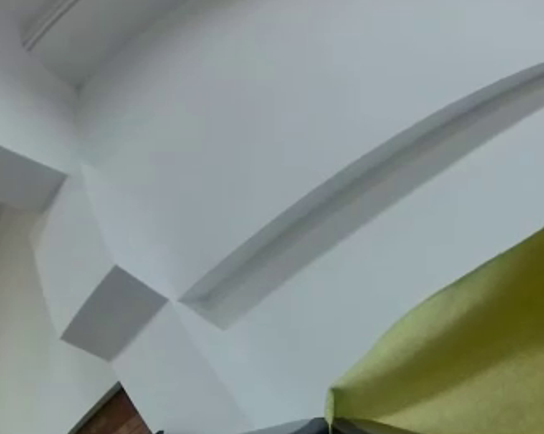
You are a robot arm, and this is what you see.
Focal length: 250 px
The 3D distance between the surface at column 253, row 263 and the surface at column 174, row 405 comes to 575 mm.
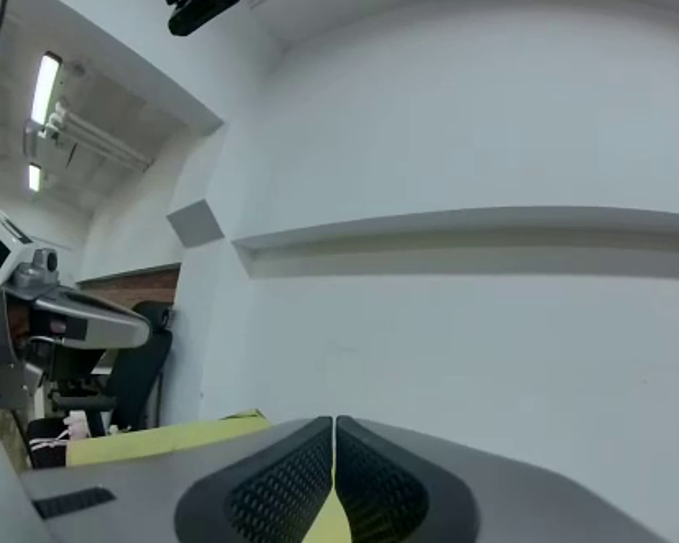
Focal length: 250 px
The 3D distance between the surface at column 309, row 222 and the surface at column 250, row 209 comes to 390 mm.
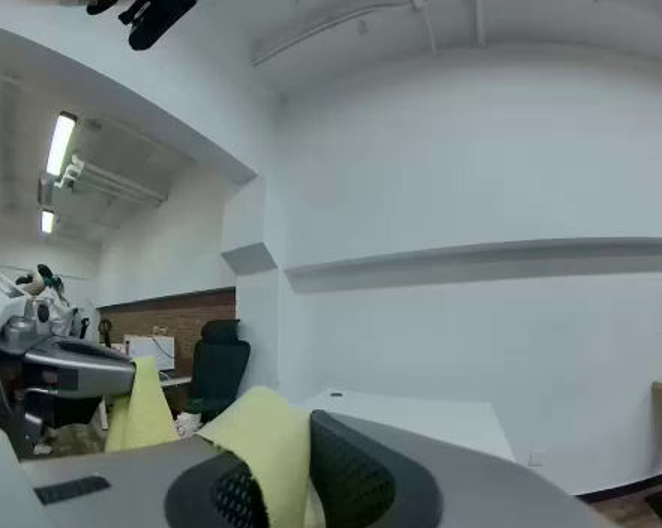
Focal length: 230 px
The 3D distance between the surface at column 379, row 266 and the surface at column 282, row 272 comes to 611 mm.
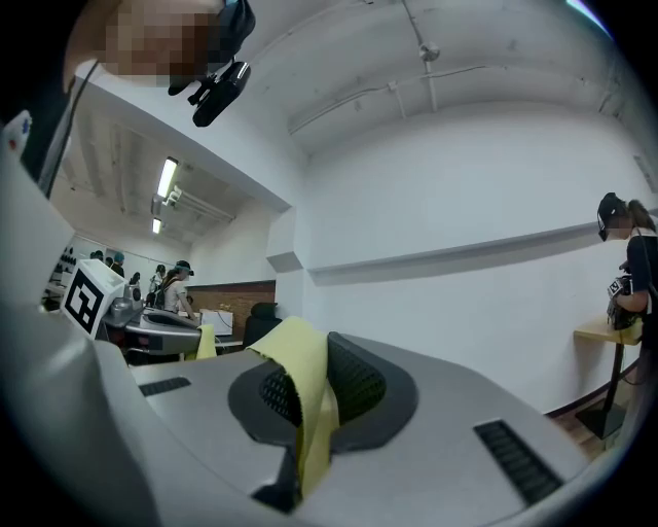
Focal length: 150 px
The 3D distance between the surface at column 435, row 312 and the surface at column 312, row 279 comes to 1104 mm.
